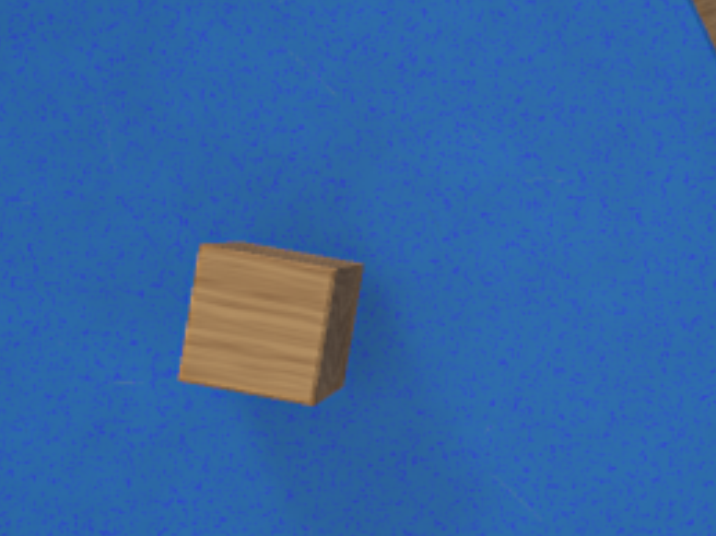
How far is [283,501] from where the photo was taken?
41.6cm

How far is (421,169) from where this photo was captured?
0.400 meters

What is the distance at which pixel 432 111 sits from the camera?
0.398 meters

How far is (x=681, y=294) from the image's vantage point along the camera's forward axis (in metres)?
0.382

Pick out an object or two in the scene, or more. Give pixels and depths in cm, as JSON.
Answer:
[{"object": "cube", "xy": [269, 321], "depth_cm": 36.7}]

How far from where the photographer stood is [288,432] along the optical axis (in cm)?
41.4
